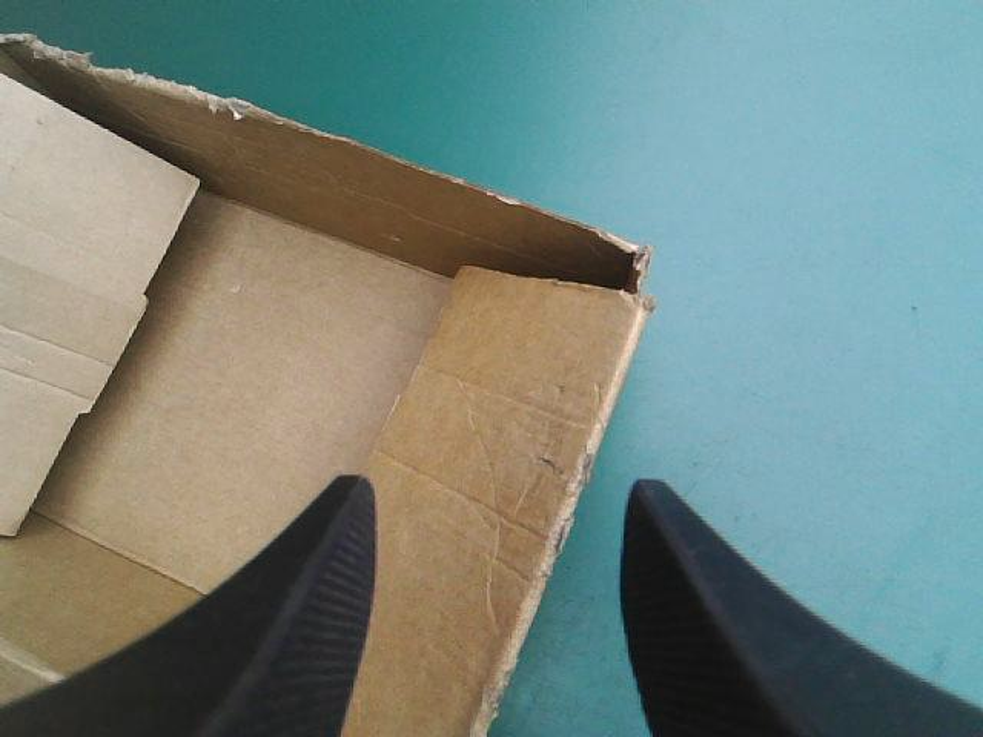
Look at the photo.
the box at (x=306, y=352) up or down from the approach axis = down
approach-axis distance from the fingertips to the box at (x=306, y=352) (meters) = 0.215
